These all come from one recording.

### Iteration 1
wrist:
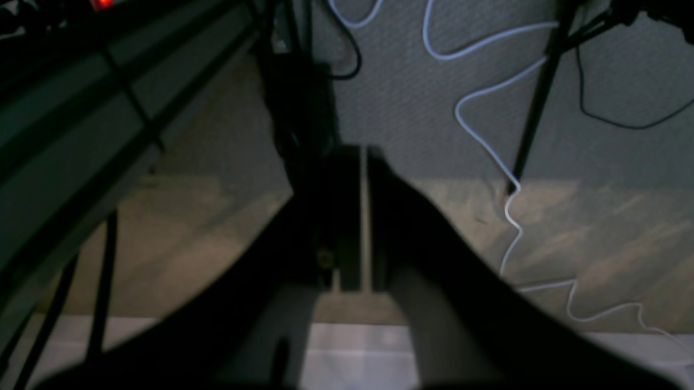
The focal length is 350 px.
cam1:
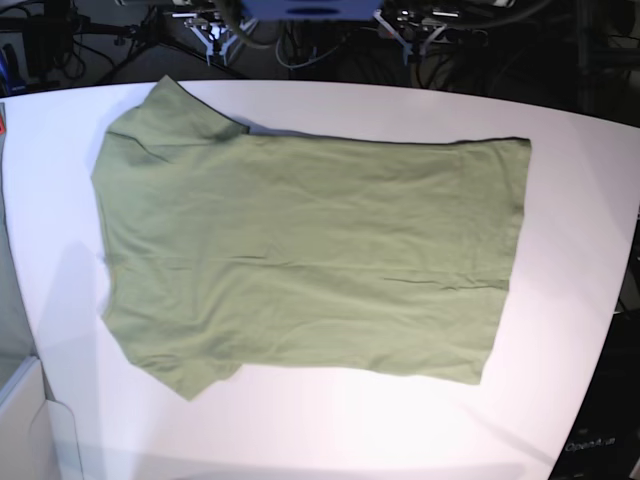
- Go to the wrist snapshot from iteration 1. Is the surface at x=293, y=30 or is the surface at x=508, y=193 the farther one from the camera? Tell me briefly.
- It would be the surface at x=508, y=193.
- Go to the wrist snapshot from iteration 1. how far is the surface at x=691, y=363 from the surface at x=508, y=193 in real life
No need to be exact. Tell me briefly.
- Around 108 cm.

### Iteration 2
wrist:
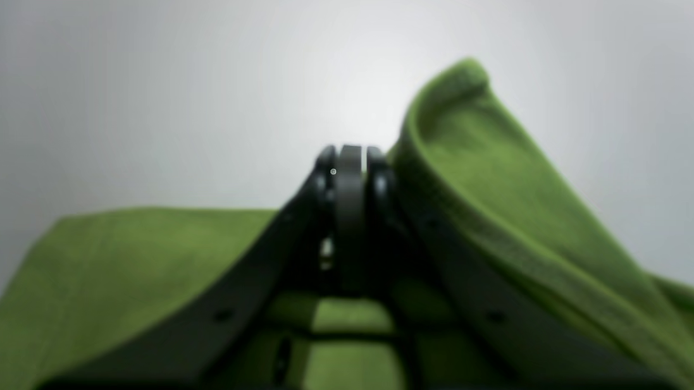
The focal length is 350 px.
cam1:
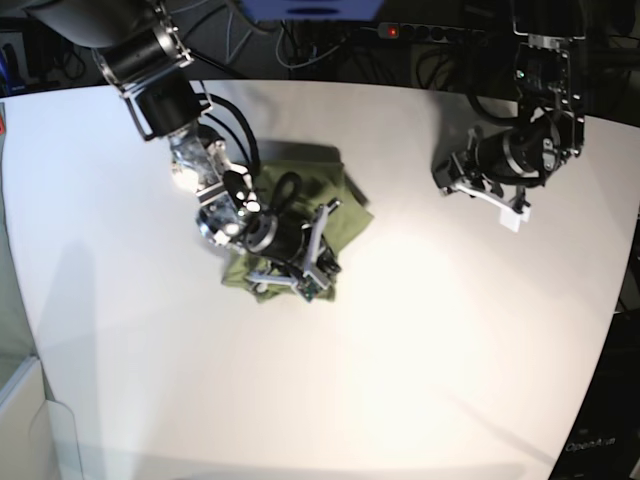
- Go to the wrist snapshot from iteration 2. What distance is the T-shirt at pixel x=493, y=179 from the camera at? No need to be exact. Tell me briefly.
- Approximately 13 cm.
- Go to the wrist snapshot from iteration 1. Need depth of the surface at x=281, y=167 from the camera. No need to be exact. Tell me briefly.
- 75 cm or so.
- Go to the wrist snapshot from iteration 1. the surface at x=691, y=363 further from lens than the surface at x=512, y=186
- Yes.
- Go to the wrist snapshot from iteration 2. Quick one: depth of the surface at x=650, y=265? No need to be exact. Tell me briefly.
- It's about 13 cm away.
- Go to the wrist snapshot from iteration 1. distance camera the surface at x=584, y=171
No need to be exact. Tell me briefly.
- I'd say 72 cm.
